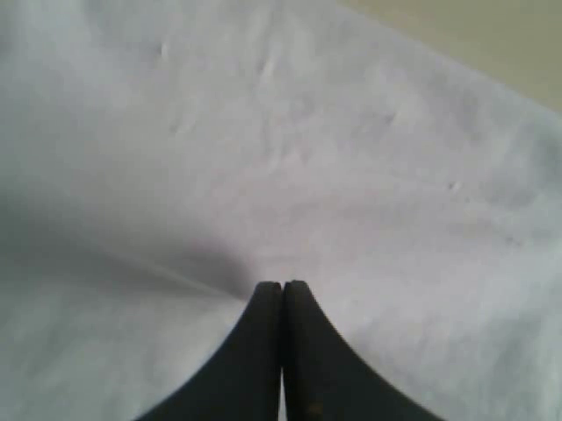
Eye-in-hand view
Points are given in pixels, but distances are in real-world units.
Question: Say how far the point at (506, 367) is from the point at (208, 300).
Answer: 10.4 cm.

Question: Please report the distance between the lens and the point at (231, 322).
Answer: 14.6 cm.

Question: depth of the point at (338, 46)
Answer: 16.5 cm.

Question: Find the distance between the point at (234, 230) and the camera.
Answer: 15.1 cm.

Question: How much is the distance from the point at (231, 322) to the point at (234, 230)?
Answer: 3.1 cm.

